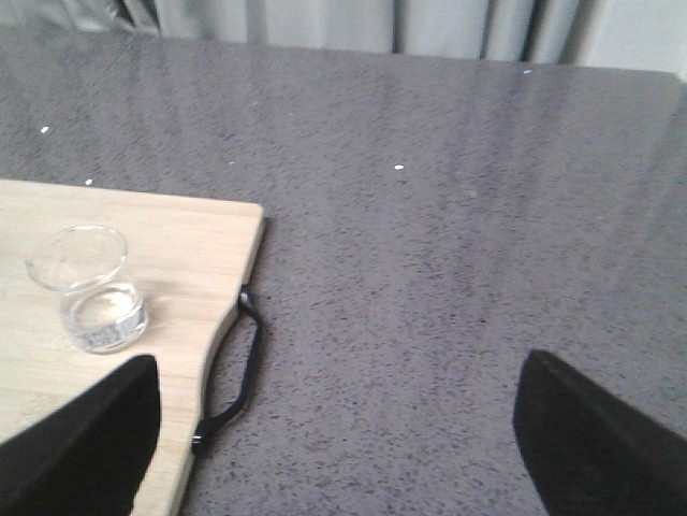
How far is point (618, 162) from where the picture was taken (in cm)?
50.6

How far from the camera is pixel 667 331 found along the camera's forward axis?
1.186ft

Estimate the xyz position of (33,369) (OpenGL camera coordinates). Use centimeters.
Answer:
(-17.8, -6.9, -30.1)

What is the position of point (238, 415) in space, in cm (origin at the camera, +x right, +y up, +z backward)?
(-6.3, -9.7, -30.4)

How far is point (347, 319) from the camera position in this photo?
0.357 meters

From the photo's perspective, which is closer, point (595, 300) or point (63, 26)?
point (595, 300)

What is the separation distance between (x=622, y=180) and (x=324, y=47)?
38.3cm

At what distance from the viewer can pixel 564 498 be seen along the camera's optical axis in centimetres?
9.6

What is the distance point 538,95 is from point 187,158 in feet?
1.282

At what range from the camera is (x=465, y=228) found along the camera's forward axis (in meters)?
0.429

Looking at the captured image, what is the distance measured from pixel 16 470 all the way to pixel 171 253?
308 mm

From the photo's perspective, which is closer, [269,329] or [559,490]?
[559,490]

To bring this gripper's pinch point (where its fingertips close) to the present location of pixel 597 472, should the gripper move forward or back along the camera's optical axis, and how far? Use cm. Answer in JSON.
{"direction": "back", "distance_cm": 3.3}

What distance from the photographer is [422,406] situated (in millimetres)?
313

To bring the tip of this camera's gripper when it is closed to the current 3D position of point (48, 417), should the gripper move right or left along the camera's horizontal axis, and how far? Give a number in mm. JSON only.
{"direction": "left", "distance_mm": 50}

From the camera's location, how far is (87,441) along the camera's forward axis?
3.32 inches

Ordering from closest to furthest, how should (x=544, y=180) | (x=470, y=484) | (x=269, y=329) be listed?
(x=470, y=484) → (x=269, y=329) → (x=544, y=180)

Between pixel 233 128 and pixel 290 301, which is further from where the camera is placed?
pixel 233 128

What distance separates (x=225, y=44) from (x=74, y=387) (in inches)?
19.27

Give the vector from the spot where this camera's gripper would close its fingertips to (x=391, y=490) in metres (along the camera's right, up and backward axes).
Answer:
(0.022, -0.096, -0.160)

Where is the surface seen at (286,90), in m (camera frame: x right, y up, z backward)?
(-0.068, 0.172, -0.581)

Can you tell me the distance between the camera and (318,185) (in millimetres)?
461

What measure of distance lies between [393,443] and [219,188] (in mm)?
261

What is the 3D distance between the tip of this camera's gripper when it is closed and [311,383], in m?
0.211

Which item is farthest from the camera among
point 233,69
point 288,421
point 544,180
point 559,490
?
point 233,69

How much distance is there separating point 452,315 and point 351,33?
1.408 feet

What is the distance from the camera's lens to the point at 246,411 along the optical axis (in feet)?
1.002
